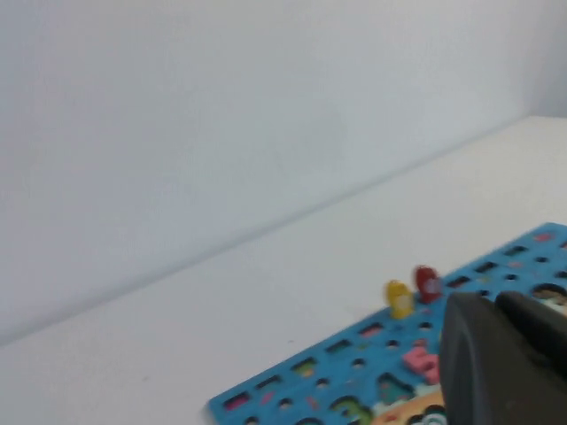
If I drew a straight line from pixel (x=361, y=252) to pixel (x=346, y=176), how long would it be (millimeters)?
207
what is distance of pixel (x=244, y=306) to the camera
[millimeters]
617
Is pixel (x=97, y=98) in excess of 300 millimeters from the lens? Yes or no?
Yes
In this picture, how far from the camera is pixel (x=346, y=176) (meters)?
0.846
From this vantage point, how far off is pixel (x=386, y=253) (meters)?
0.652
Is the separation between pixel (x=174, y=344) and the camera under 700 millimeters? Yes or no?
Yes
